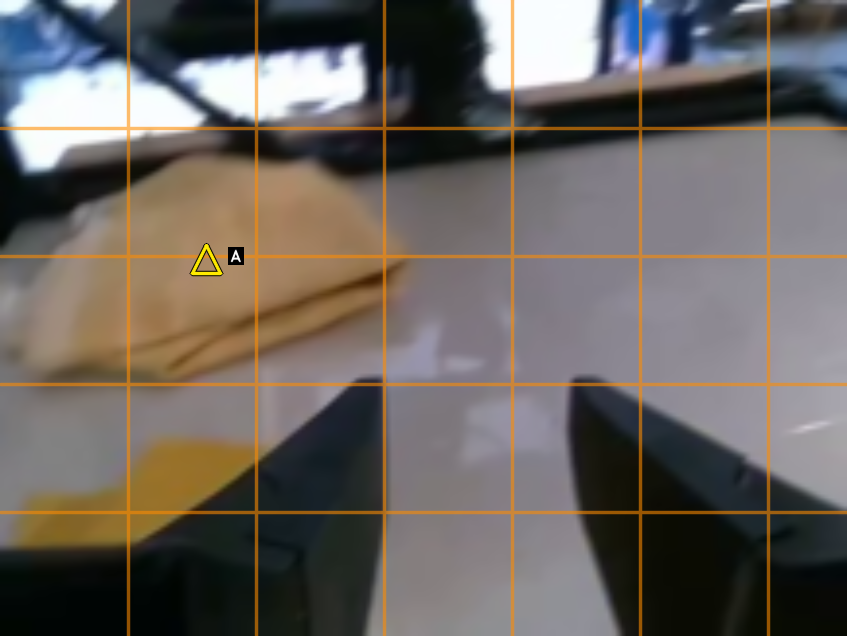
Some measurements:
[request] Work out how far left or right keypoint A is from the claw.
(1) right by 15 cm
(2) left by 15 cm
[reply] (2) left by 15 cm
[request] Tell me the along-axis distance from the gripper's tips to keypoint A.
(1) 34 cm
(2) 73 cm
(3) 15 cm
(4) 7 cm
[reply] (1) 34 cm
